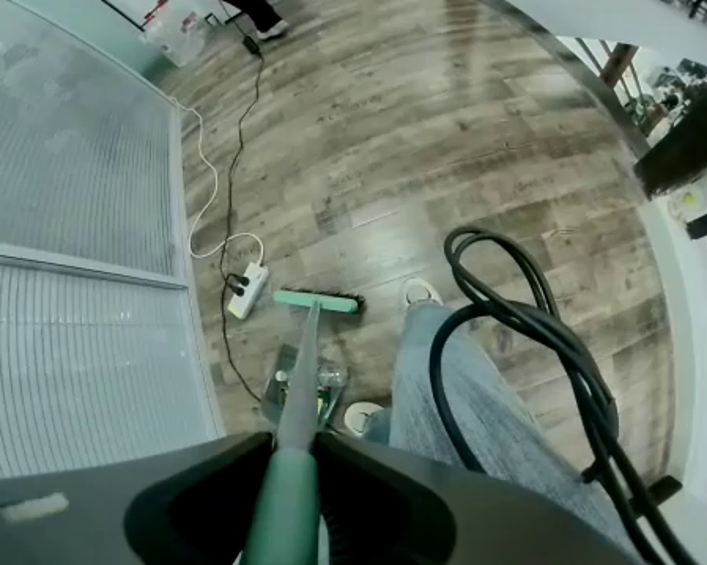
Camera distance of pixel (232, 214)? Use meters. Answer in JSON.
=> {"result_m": 0.935}
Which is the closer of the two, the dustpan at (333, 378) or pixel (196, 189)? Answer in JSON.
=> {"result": "dustpan at (333, 378)"}
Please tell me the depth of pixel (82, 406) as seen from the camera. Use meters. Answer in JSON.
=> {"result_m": 0.323}
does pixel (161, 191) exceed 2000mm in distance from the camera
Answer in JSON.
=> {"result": false}
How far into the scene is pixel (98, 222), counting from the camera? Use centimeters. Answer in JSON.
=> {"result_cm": 55.5}
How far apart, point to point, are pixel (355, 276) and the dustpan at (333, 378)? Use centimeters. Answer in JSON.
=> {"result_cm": 34.0}
